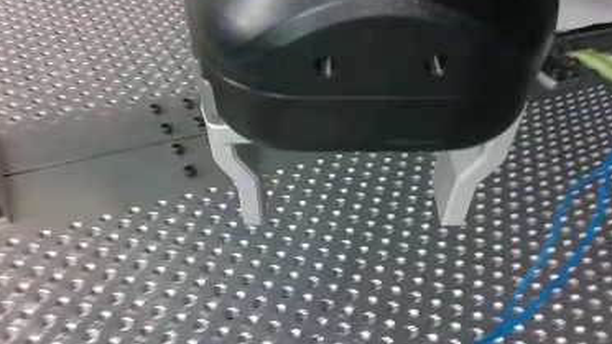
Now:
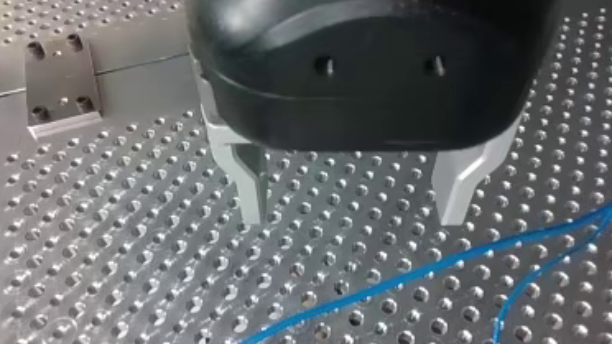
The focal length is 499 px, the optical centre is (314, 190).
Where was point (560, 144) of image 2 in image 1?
[460, 236]
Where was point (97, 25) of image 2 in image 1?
[5, 123]
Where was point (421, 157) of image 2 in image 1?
[341, 253]
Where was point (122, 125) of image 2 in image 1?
[33, 232]
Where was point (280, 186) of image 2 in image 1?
[206, 290]
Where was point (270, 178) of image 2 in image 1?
[195, 282]
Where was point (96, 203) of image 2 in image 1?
[6, 318]
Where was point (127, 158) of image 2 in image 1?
[40, 268]
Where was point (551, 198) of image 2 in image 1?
[458, 288]
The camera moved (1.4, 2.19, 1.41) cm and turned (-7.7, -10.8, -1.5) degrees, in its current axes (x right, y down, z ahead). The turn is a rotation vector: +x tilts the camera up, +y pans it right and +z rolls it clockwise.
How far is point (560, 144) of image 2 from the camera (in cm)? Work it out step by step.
In image 1: (460, 236)
Lens distortion: small
With the camera's turn undone = (460, 236) rotated by (7.7, 10.8, 1.5) degrees = (568, 175)
Parallax in y = 175 - 144 = 31 px
Pixels from centre = 175 - 190 = -15 px
Depth = (focal length * move down - pixels from centre * move ahead) / parallax = (499 * 2.19 - (-15) * 1.41) / 31 = (1092.81 - (-21.15)) / 31 = 1113.96 / 31 = 35.9 cm
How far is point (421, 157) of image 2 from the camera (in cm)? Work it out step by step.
In image 1: (341, 253)
Lens distortion: small
With the camera's turn undone = (341, 253) rotated by (7.7, 10.8, 1.5) degrees = (436, 188)
Parallax in y = 188 - 157 = 31 px
Pixels from centre = 188 - 190 = -2 px
Depth = (focal length * move down - pixels from centre * move ahead) / parallax = (499 * 2.19 - (-2) * 1.41) / 31 = (1092.81 - (-2.82)) / 31 = 1095.63 / 31 = 35.3 cm
